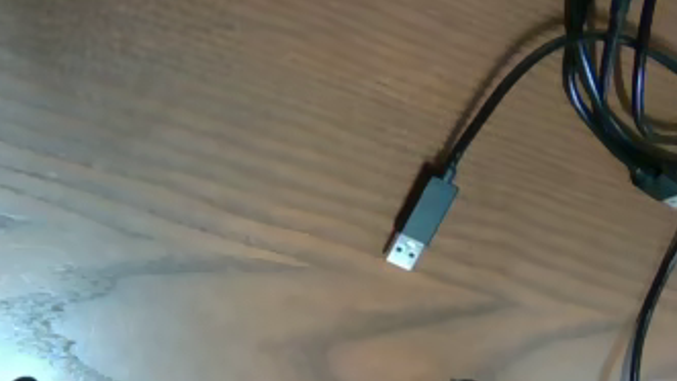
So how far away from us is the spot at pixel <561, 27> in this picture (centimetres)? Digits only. 28.7
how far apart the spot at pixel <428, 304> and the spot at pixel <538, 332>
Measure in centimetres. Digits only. 7.1
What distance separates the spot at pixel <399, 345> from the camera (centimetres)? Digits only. 29.9
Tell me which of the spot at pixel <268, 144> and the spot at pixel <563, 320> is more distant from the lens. spot at pixel <563, 320>
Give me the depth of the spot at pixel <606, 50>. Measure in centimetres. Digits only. 29.5
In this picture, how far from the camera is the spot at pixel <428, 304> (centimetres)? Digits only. 29.9
